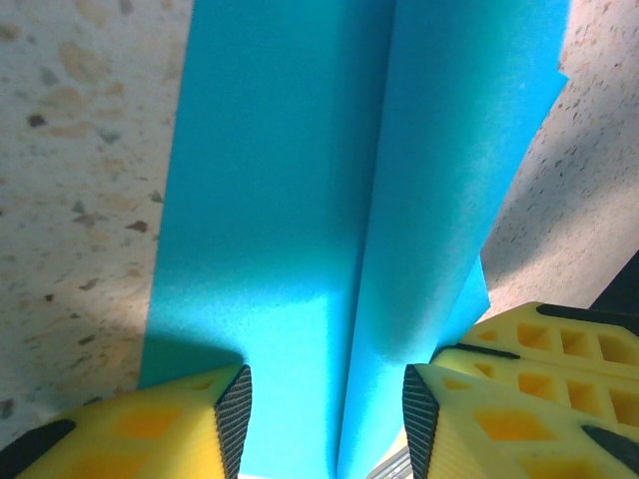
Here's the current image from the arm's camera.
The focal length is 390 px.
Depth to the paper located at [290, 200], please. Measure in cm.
6.9cm
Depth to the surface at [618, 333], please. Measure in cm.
12.4cm
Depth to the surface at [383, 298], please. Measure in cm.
9.0cm
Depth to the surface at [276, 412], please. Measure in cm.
11.4cm
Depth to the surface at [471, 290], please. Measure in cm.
11.0cm
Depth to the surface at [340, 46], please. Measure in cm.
5.7cm
